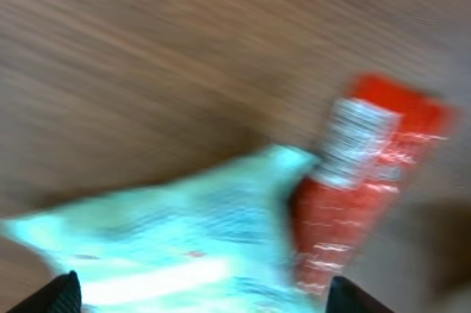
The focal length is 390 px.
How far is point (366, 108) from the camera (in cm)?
14.2
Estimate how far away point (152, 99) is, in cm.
14.7
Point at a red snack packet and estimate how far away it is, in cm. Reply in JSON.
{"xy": [390, 119], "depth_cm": 14.2}
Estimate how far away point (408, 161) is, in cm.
15.2
